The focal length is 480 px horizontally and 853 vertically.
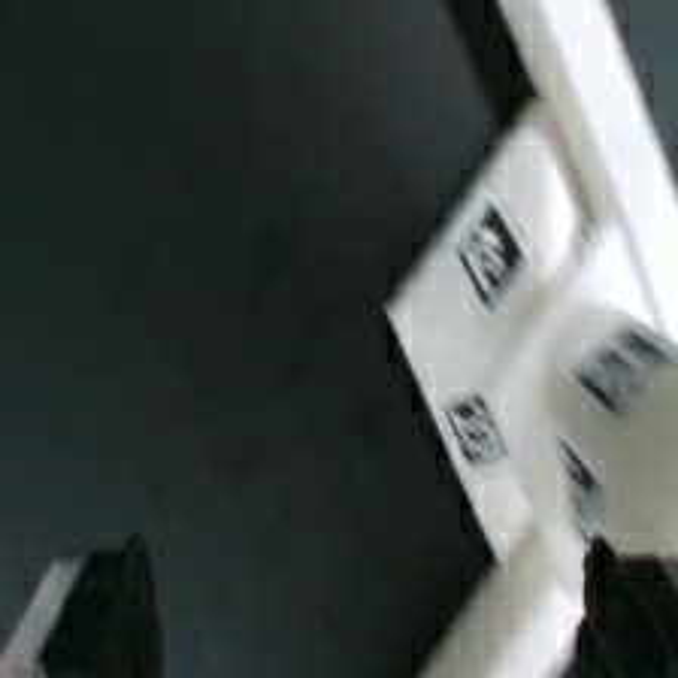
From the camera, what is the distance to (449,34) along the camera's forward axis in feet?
0.688

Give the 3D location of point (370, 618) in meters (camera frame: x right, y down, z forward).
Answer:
(0.014, 0.081, 0.241)

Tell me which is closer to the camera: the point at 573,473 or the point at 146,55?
the point at 573,473

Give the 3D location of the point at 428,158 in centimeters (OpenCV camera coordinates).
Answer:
(3.8, -4.4, 21.6)

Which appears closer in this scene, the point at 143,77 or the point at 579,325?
the point at 579,325

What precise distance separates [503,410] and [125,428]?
16.3cm

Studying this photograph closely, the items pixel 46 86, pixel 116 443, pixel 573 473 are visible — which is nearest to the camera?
pixel 573 473

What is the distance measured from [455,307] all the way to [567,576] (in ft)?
0.239

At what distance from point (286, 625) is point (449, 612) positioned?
0.272ft

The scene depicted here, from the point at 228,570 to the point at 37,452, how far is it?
0.090 meters

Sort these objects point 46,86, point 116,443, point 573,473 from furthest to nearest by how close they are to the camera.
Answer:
point 116,443
point 46,86
point 573,473

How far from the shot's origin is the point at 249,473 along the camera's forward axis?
226 mm

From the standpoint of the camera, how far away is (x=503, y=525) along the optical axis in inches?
9.04

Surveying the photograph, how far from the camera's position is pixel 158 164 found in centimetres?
20.4

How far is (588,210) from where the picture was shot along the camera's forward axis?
0.698ft

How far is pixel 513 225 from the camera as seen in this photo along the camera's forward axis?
20.4 centimetres

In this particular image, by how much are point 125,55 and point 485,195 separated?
0.155m

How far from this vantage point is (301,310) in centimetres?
21.8

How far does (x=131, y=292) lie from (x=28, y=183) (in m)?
0.047

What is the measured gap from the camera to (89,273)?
20.7cm

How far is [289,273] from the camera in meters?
0.216

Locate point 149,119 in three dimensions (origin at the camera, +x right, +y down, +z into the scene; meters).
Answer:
(-0.081, -0.051, 0.202)

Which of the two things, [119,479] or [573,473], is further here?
[119,479]
